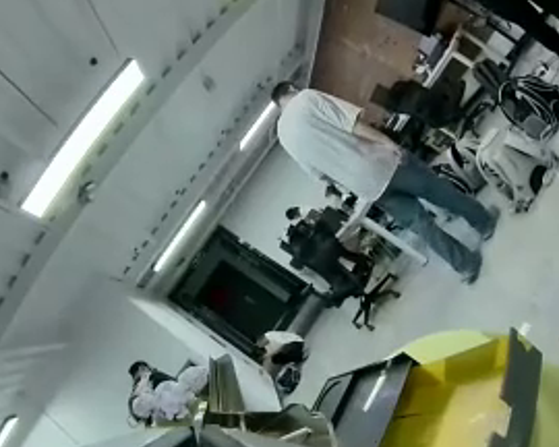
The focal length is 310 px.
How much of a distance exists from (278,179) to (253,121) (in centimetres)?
112.0

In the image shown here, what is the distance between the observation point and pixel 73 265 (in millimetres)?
3037

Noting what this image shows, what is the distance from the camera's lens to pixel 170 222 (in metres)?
4.654

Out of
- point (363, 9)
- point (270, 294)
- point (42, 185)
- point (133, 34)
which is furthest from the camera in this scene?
point (270, 294)

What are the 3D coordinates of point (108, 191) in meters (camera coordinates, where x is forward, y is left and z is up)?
(3.054, 1.815, 0.400)

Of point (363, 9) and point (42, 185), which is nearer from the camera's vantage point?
point (42, 185)

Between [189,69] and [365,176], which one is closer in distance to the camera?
[365,176]

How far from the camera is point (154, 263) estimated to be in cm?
425.1

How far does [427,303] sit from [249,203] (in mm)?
3605

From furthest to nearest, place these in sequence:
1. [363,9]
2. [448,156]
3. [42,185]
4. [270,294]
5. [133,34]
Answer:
[270,294], [363,9], [448,156], [133,34], [42,185]

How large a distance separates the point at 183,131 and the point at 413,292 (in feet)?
10.466

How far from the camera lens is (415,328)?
2.324 m

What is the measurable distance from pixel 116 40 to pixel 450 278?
313.1 centimetres

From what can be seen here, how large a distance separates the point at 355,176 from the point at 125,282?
3.858 m

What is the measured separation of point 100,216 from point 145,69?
164.9 centimetres

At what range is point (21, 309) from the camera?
85.39 inches

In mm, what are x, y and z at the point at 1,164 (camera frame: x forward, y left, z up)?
(1633, 1882, 499)

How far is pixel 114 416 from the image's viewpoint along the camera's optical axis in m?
2.948

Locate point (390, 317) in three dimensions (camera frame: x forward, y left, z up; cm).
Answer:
(287.2, -106.0, -84.6)

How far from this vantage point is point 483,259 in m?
2.038

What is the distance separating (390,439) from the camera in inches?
16.46

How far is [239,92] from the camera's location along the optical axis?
4.670 meters
